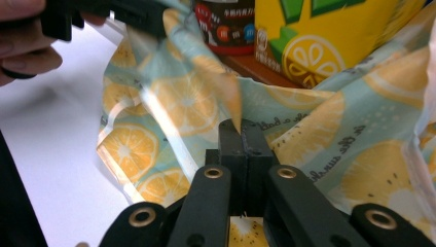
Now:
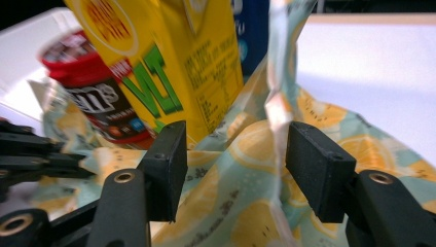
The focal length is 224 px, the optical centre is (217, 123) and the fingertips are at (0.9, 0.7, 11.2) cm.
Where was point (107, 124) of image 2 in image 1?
[219, 21]
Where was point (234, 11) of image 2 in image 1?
out of view
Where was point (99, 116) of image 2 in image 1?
[215, 8]
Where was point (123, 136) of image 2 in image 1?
[229, 42]
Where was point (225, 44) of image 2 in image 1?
out of view
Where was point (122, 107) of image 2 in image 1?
[246, 2]
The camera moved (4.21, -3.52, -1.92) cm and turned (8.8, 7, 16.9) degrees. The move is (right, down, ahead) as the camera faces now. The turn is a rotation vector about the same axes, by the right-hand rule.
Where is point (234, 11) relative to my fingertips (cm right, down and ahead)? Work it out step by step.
Match in image 1: out of view, so can't triangulate
Depth ≈ 13.7 cm
Right of the camera = (x - centre x) * depth / focal length = (234 - 217) * 13.7 / 224 = 1.0 cm
Down from the camera = (y - centre y) * depth / focal length = (11 - 123) * 13.7 / 224 = -6.8 cm
Offset = (right, down, depth) - fingertips = (1.0, -6.8, 13.7) - (0.9, 0.7, 11.2) = (0.1, -7.5, 2.5) cm
If I closed now, would that point be between the fingertips? no
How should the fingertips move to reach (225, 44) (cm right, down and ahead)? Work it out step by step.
Match in image 1: out of view, so can't triangulate
Depth ≈ 11.8 cm
Right of the camera = (x - centre x) * depth / focal length = (225 - 217) * 11.8 / 224 = 0.4 cm
Down from the camera = (y - centre y) * depth / focal length = (44 - 123) * 11.8 / 224 = -4.2 cm
Offset = (right, down, depth) - fingertips = (0.4, -4.2, 11.8) - (0.9, 0.7, 11.2) = (-0.5, -4.9, 0.6) cm
If I closed now, would that point be between the fingertips? no
